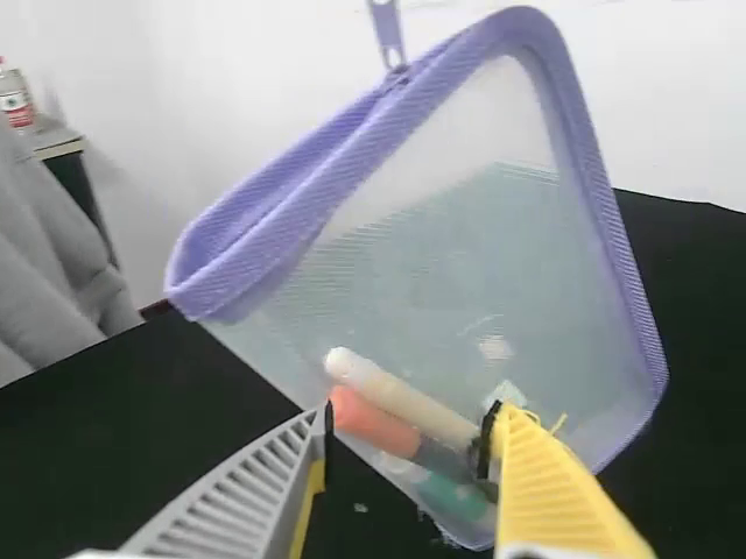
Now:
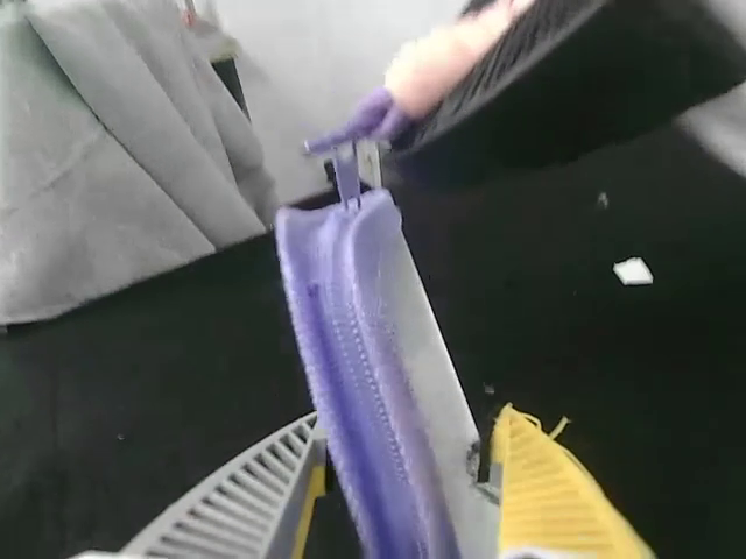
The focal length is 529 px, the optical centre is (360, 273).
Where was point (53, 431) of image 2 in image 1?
out of view
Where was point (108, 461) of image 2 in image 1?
out of view
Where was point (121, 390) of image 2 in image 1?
out of view
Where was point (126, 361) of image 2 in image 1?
out of view
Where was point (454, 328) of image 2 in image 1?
hidden
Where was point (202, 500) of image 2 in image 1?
on the gripper
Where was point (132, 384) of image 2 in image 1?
out of view
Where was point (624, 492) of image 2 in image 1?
out of view
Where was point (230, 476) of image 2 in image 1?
on the gripper
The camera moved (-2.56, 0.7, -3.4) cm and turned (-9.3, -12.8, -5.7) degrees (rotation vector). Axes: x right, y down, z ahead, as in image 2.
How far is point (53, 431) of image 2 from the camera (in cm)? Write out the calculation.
In image 1: out of view, so can't triangulate
Depth by eye ~ 36.9 cm
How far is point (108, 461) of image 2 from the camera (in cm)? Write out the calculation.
In image 1: out of view, so can't triangulate
Depth by eye ~ 34.3 cm
